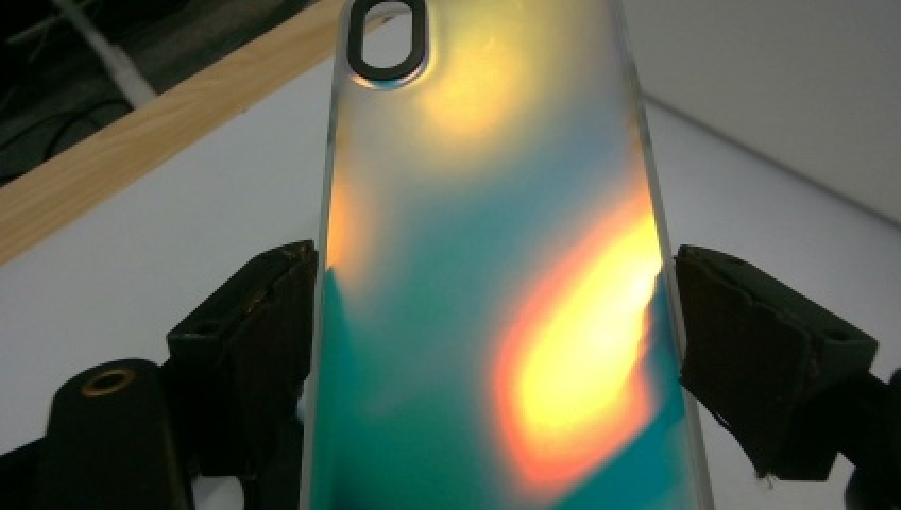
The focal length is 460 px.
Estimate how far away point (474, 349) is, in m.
0.086
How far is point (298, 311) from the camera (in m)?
0.084
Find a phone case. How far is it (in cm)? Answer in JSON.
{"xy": [496, 402], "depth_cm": 8.5}
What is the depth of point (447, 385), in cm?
8.6
